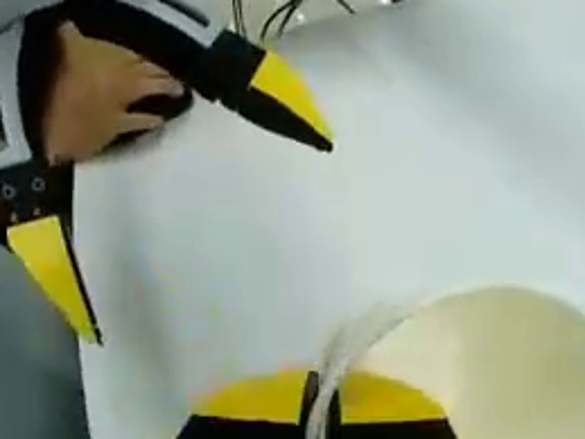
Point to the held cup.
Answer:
(498,381)

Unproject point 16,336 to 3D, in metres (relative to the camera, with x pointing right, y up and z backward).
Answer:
(-0.187, -0.087, -0.282)

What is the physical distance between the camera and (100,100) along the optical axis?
0.404 m

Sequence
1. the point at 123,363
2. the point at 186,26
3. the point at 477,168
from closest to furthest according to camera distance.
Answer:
1. the point at 186,26
2. the point at 123,363
3. the point at 477,168

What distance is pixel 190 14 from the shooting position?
196 mm

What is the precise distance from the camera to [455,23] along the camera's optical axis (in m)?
0.515

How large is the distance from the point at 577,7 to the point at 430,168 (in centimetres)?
39.2

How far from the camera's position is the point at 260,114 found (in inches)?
8.32

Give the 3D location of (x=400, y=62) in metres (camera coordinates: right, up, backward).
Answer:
(0.115, 0.164, -0.474)

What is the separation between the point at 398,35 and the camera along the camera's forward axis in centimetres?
51.1

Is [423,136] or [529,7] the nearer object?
[423,136]

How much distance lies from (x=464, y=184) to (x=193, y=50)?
0.244 meters

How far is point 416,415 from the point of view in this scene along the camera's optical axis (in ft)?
0.302

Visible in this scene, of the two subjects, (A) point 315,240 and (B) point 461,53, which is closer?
(A) point 315,240

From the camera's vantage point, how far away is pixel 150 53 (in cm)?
20.5

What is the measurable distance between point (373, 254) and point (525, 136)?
7.12 inches

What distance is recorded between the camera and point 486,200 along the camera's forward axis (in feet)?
1.121

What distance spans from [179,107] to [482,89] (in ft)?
0.994
